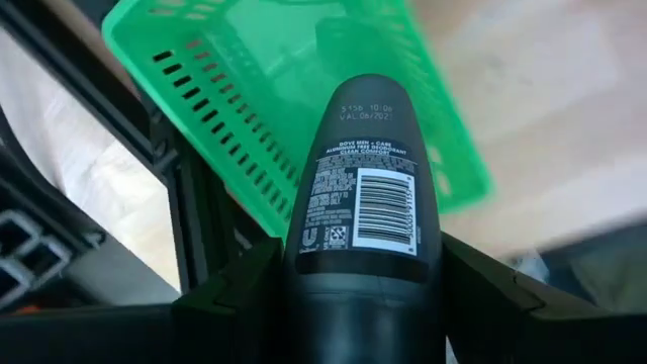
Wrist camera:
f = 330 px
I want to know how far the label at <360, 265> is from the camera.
72 millimeters
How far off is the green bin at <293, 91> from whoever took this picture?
191 millimeters
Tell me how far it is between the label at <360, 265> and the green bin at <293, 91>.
142 millimeters
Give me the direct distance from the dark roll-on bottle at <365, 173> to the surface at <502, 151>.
147 millimeters
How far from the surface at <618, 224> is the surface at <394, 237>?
207 millimeters
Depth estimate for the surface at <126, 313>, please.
36 millimeters
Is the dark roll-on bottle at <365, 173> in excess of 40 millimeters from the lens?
yep
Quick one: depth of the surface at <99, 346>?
36 millimeters
